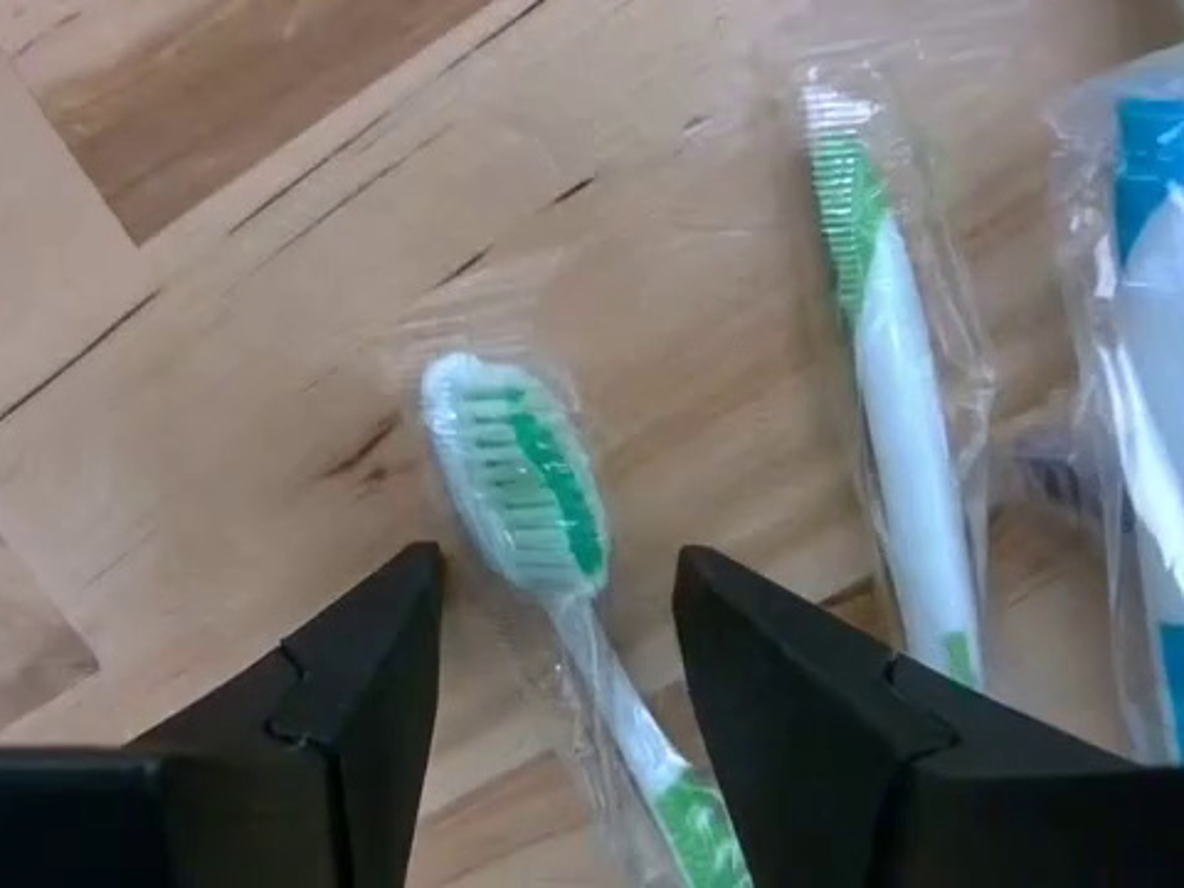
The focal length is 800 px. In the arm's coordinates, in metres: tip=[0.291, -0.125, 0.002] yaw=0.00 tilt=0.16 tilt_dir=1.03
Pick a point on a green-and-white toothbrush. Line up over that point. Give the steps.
Green-and-white toothbrush: at (526, 494)
Spot straight below the gripper: (554, 589)
Gap right in the image ≈ -0.004 m
Gap up in the image ≈ 0.013 m
Image right, in the arm's axes = (cos(yaw), sin(yaw)) = (cos(0.00), sin(0.00)) = (1.000, 0.000)
Image up, in the arm's axes = (-sin(yaw), cos(yaw)) = (0.000, 1.000)
Move = gap right × image right + gap up × image up = -0.004 × (1.000, 0.000) + 0.013 × (0.000, 1.000) = (-0.004, 0.013) m
New position = tip + move = (0.291, -0.125) + (-0.004, 0.013) = (0.287, -0.112) m
Length of the move = √((-0.004)² + 0.013²) = 0.014 m
Lined up already (within 0.02 m)? 0.014 < 0.02, so yes
